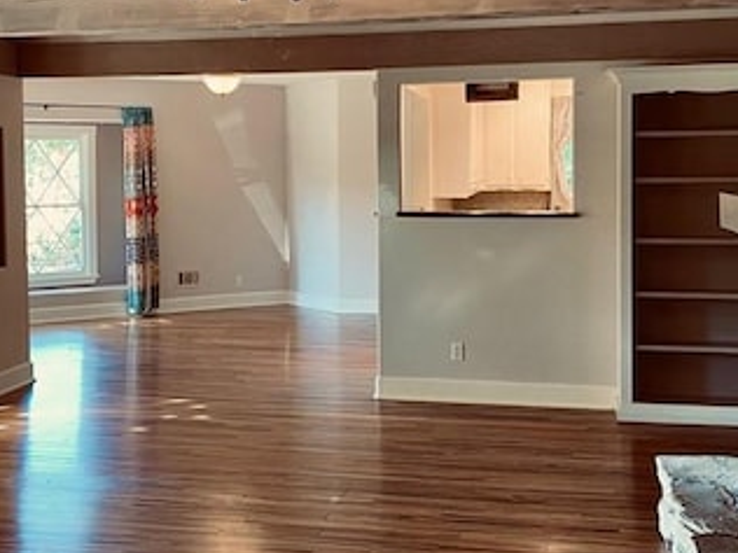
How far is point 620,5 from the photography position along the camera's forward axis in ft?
15.5

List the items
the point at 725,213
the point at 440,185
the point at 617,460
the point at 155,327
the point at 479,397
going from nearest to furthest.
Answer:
the point at 725,213, the point at 617,460, the point at 479,397, the point at 440,185, the point at 155,327

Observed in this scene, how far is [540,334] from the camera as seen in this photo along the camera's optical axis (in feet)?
23.2

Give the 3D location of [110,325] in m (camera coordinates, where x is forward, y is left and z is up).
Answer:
(10.30, 2.50, -0.48)

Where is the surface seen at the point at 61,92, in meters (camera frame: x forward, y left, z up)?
(10.39, 3.05, 1.83)

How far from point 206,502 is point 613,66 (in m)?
3.66

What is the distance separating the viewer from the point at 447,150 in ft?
28.2

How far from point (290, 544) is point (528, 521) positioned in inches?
42.1

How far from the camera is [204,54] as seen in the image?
23.6ft

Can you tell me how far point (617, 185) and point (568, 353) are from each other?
1.13 metres

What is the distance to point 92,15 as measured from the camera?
498 cm

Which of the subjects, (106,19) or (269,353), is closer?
(106,19)

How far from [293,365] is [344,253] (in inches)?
112

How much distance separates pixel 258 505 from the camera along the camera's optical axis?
498cm

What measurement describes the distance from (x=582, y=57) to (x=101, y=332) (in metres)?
5.32

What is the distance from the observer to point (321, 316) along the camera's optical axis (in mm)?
10870

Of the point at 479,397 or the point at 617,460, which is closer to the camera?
the point at 617,460

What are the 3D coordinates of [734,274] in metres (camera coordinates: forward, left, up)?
(6.77, -2.20, 0.02)

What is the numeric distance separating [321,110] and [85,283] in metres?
3.03

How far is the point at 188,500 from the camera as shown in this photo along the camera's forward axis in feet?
16.5

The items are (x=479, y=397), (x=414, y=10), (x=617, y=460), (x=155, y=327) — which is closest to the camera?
(x=414, y=10)

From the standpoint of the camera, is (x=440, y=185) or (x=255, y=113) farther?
(x=255, y=113)

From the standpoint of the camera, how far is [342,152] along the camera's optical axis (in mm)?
10973
